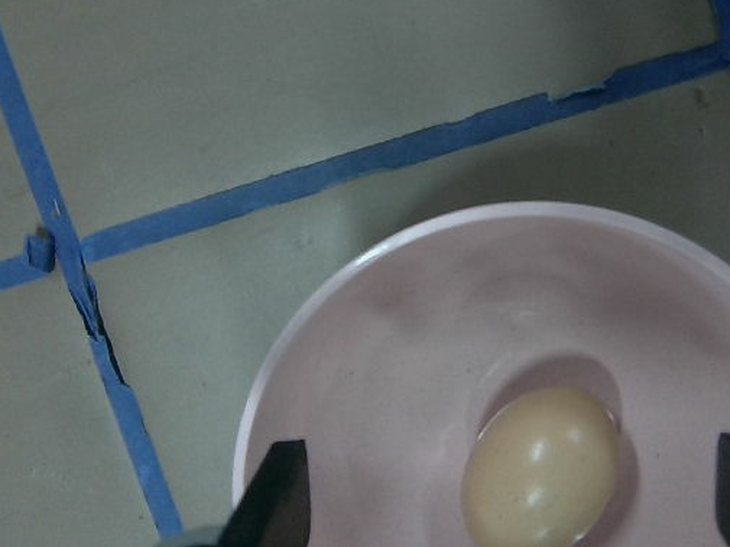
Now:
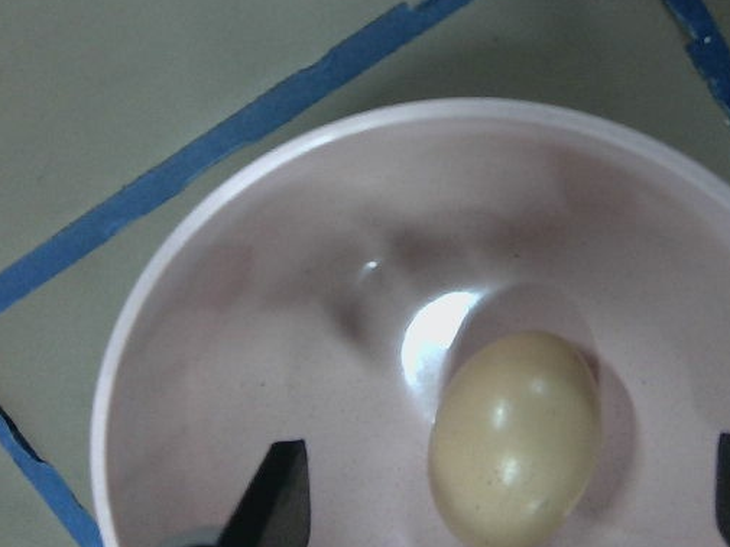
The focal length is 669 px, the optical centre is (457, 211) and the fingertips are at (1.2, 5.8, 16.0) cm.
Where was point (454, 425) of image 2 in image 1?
[498, 445]
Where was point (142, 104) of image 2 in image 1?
[307, 114]
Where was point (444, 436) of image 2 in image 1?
[487, 452]
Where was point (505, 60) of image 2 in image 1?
[614, 161]
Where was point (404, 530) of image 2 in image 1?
[425, 526]
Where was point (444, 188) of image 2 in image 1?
[545, 259]
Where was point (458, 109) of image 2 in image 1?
[581, 212]
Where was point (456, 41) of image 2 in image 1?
[579, 135]
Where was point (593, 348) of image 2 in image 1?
[620, 416]
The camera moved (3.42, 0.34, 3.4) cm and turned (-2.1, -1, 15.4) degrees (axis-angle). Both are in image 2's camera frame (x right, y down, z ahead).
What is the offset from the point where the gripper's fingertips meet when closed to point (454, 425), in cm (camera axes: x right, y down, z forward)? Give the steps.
Same point in image 1: (498, 445)
Lens distortion: small
Without the rotation = (498, 445) rotated by (2.1, 1, -15.4) degrees = (566, 398)
Disparity in x = 566 - 454 = 112 px
Pixels from centre = 566 - 457 = 109 px
Depth = (focal length * move right - pixels from centre * move ahead) / disparity = (669 * 3.42 - 109 * 3.4) / 112 = (2287.98 - 370.6) / 112 = 1917.38 / 112 = 17.1 cm
Right of the camera = (x - centre x) * depth / focal length = (454 - 457) * 17.1 / 669 = -0.1 cm
Down from the camera = (y - centre y) * depth / focal length = (425 - 211) * 17.1 / 669 = 5.5 cm
Offset = (right, down, depth) - fingertips = (-0.1, 5.5, 17.1) - (1.2, 5.8, 16.0) = (-1.3, -0.3, 1.1) cm
Is that point where the fingertips would close? maybe
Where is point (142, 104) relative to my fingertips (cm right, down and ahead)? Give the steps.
Same point in image 1: (307, 114)
Lens distortion: small
Without the rotation = (307, 114) rotated by (2.1, 1, -15.4) degrees = (295, 131)
Disparity in x = 295 - 142 = 153 px
Pixels from centre = 295 - 457 = -162 px
Depth = (focal length * move right - pixels from centre * move ahead) / disparity = (669 * 3.42 - (-162) * 3.4) / 153 = (2287.98 - (-550.8)) / 153 = 2838.78 / 153 = 18.6 cm
Right of the camera = (x - centre x) * depth / focal length = (142 - 457) * 18.6 / 669 = -8.8 cm
Down from the camera = (y - centre y) * depth / focal length = (104 - 211) * 18.6 / 669 = -3.0 cm
Offset = (right, down, depth) - fingertips = (-8.8, -3.0, 18.6) - (1.2, 5.8, 16.0) = (-10.0, -8.8, 2.6) cm
Is that point where the fingertips would close? no
